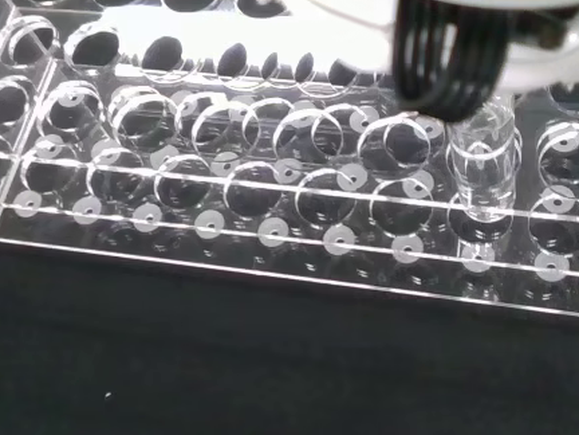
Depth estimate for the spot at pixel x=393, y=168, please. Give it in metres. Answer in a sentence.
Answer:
The depth is 0.282 meters.
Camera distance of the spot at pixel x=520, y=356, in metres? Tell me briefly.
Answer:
Somewhere near 0.254 meters.
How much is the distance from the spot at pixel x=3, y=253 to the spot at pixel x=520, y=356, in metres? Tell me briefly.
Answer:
Estimated: 0.185 meters.
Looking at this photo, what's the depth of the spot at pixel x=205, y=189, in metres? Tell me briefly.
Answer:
Around 0.292 meters.
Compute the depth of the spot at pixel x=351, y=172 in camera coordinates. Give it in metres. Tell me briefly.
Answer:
0.285 meters, roughly.
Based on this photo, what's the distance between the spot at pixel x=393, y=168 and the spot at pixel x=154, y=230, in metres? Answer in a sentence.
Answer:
It's about 0.087 meters.
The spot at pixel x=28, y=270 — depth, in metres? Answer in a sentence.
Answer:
I'd estimate 0.298 meters.
